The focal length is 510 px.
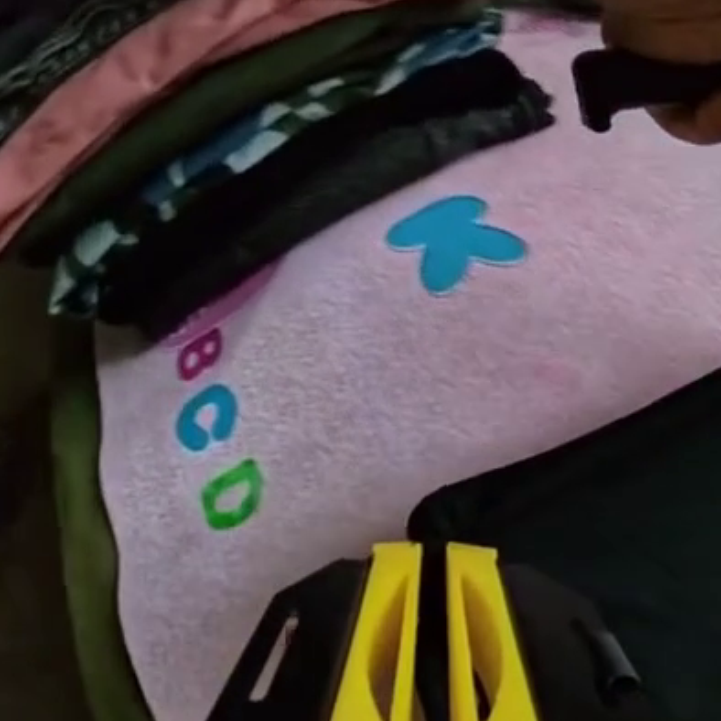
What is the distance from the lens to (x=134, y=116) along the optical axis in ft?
0.707

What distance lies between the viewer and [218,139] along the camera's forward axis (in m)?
0.233

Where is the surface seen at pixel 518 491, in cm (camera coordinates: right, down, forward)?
(5.7, 4.5, 17.4)

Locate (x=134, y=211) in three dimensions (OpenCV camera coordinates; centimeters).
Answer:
(-10.6, -7.6, 23.9)

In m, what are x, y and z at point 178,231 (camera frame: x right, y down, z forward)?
(-0.091, -0.069, 0.259)

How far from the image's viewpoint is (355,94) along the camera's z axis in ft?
0.798

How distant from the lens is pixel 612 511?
16.3cm

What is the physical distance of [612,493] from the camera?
16.6cm

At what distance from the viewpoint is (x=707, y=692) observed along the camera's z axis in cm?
11.7

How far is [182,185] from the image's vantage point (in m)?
0.236

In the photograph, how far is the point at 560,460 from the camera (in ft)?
0.579

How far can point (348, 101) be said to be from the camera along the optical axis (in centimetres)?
24.6
